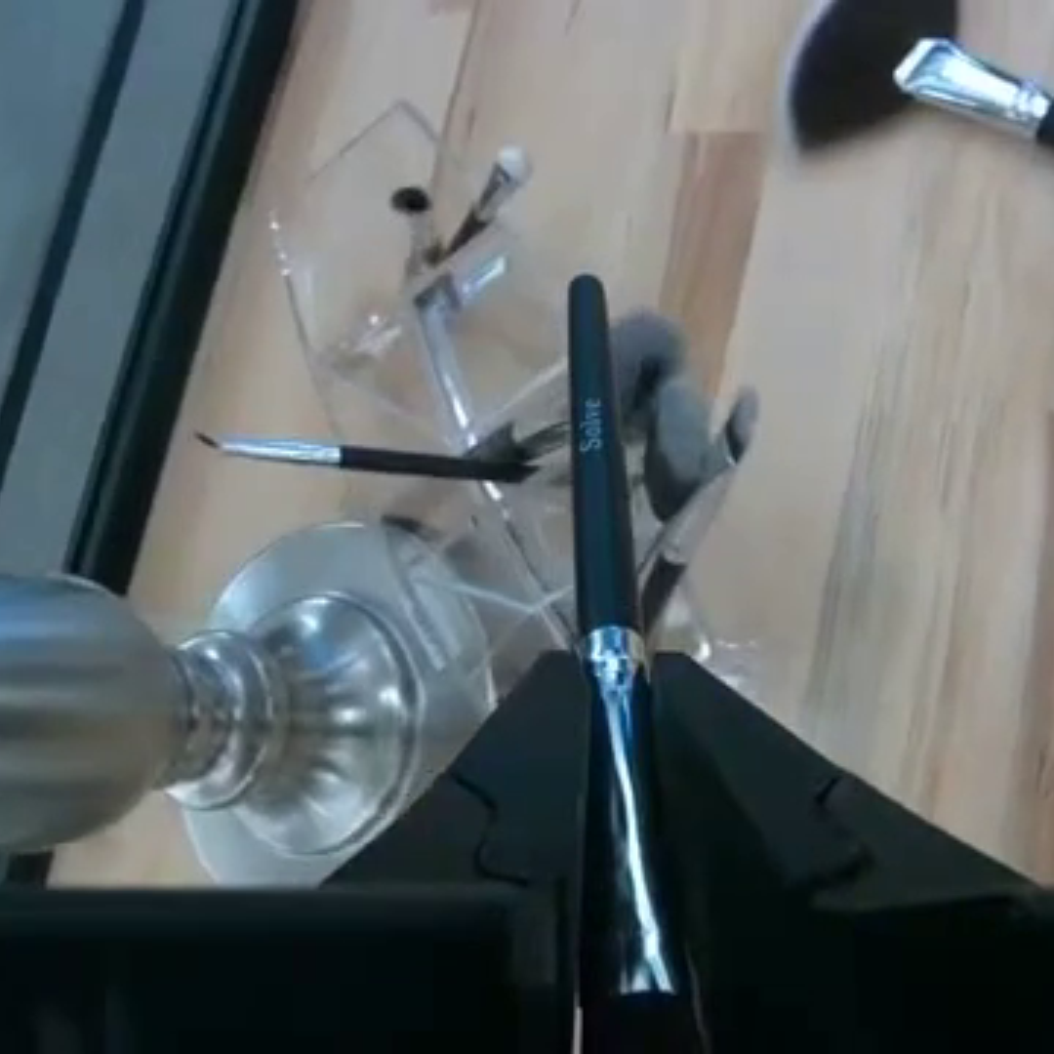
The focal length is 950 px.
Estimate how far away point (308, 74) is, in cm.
40.1
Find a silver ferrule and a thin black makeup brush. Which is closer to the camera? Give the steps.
Silver ferrule: pixel (947, 77), depth ~ 27.3 cm
Thin black makeup brush: pixel (633, 955), depth ~ 7.7 cm
Depths: 7.7 < 27.3
Answer: thin black makeup brush
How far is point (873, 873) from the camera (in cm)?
6.0
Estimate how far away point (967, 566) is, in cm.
25.2
